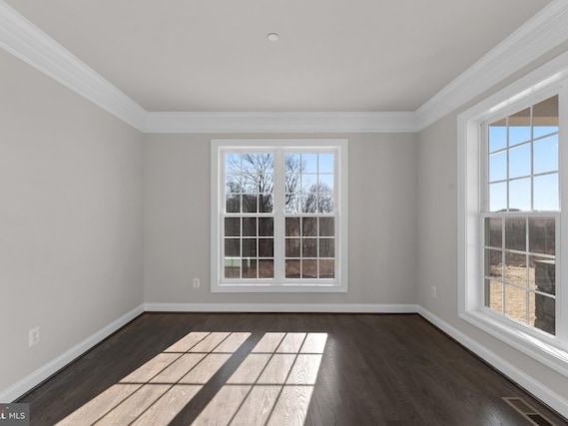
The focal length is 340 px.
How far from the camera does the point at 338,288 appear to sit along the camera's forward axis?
4440 millimetres

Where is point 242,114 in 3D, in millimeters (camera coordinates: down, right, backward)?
(-1266, -538, -4321)

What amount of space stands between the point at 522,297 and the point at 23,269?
149 inches

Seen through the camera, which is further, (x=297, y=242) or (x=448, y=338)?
(x=297, y=242)

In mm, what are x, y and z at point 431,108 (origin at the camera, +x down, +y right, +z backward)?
(-1226, 1726, -3977)

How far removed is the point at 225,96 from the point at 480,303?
11.1 ft

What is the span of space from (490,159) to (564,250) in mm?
1207

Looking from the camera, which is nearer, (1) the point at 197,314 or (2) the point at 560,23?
(2) the point at 560,23

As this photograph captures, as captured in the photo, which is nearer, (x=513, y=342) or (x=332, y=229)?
(x=513, y=342)

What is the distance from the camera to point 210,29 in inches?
95.0

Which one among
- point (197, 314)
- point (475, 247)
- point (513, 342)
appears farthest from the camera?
point (197, 314)

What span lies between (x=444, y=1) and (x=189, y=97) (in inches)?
104

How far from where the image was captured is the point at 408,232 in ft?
14.6

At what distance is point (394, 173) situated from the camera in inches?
176

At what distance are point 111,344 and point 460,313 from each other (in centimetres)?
347

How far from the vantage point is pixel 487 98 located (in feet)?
9.77

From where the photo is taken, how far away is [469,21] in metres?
2.33

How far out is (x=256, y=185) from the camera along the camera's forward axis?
4612 mm

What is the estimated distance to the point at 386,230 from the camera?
4.47 meters

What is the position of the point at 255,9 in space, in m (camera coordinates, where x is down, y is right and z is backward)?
(-1.31, -0.19, -2.18)

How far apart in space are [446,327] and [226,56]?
11.4ft

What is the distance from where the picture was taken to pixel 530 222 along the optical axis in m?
2.65

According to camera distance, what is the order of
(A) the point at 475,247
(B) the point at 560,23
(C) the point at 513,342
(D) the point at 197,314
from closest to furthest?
1. (B) the point at 560,23
2. (C) the point at 513,342
3. (A) the point at 475,247
4. (D) the point at 197,314
